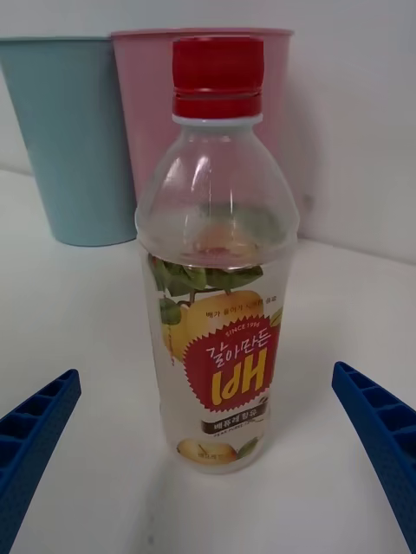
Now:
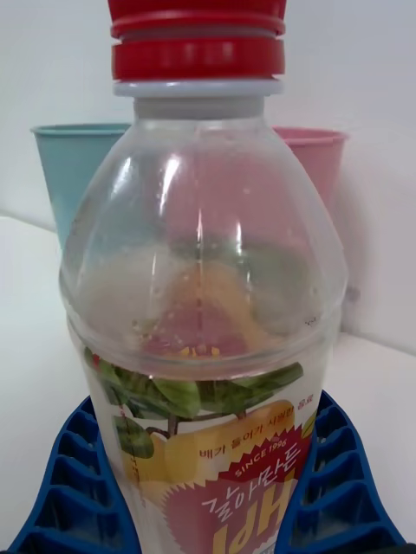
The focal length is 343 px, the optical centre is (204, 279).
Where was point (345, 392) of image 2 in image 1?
[298, 278]
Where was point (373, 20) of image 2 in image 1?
out of view
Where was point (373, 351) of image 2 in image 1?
[326, 250]
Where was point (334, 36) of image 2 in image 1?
out of view
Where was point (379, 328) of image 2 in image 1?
[330, 230]
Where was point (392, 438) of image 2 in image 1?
[335, 306]
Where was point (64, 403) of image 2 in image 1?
[48, 300]
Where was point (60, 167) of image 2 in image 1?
[23, 77]
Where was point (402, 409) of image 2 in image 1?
[346, 287]
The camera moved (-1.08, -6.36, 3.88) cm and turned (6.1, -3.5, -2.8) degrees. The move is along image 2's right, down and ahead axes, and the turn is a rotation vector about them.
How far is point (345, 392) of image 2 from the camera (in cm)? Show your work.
In image 1: (298, 278)
Lens distortion: small
Without the rotation = (298, 278) rotated by (-6.1, 3.5, 2.8) degrees = (321, 320)
Disparity in y = 320 − 392 = -72 px
Pixels from centre = 320 − 279 = 41 px
Depth = (focal length × move down − pixels from centre × move ahead) / disparity = (343 × (-6.36) − 41 × 3.88) / (-72) = (-2181.48 − 159.08) / (-72) = -2340.56 / (-72) = 32.5 cm
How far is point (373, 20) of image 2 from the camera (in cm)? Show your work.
In image 1: out of view, so can't triangulate
Estimated depth ≈ 28.8 cm
